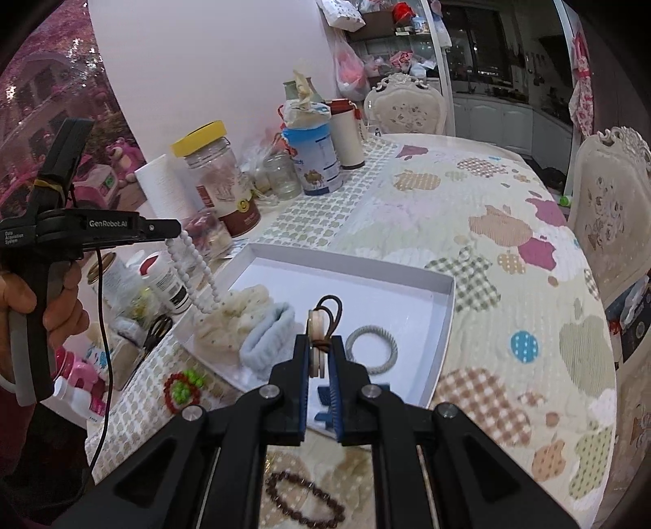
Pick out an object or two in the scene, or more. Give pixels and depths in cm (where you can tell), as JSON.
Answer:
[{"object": "pearl strand", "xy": [191, 272]}, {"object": "wooden-disc cord", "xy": [321, 321]}, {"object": "white tray", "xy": [443, 325]}, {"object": "cream scrunchie", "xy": [236, 321], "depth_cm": 30.1}]

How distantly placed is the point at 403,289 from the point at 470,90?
3.487 meters

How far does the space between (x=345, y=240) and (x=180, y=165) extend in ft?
1.289

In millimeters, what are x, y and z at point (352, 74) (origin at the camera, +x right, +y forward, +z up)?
(204, 1009, 1112)

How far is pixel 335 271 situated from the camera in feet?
1.189

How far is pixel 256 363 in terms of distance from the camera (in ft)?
0.798

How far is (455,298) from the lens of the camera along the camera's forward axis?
0.907 ft

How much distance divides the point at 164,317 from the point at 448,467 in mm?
467

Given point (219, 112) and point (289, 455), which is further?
point (219, 112)

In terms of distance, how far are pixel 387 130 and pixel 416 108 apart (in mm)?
230

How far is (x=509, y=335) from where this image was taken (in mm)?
217

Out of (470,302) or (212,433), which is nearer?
(212,433)

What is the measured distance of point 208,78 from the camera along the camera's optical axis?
47.5 cm

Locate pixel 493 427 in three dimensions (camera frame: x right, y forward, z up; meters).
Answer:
(0.172, 0.160, -0.143)

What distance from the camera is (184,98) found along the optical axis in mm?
442

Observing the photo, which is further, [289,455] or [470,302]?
[470,302]

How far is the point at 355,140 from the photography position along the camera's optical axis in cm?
56.8

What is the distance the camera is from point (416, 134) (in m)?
0.766
